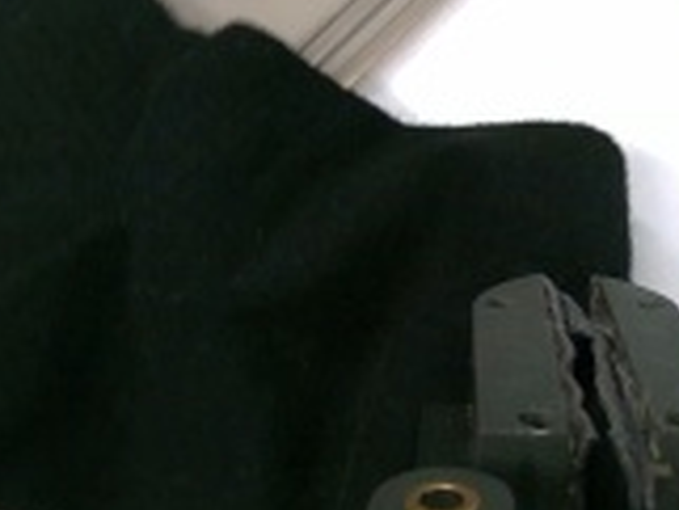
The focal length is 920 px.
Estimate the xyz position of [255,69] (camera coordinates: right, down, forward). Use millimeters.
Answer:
(-13, -29, 151)

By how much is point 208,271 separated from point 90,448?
27mm

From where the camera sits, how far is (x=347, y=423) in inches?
4.29

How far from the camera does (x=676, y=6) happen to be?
0.147 metres

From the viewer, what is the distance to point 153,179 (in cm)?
14.6

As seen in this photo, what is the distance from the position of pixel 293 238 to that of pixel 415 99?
43 millimetres

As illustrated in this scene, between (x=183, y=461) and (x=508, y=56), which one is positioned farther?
(x=508, y=56)

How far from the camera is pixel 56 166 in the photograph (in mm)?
161

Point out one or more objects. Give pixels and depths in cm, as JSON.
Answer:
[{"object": "folded fabric", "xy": [120, 271], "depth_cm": 13.8}]

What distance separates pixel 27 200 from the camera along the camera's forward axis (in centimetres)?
15.8

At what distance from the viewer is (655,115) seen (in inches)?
5.44

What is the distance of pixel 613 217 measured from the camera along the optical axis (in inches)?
4.46

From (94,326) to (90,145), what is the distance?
1.61 inches

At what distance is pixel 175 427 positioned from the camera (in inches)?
4.60

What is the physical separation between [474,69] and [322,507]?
0.082 metres

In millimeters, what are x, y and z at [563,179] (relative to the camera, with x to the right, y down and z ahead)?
(29, -10, 116)

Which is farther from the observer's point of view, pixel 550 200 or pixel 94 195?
pixel 94 195
